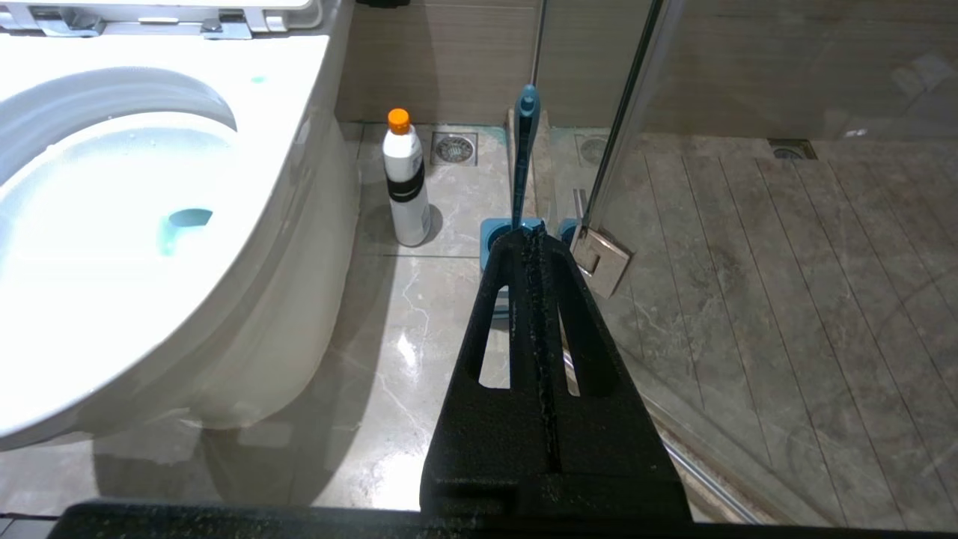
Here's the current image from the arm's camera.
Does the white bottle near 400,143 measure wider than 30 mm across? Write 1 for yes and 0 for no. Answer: 1
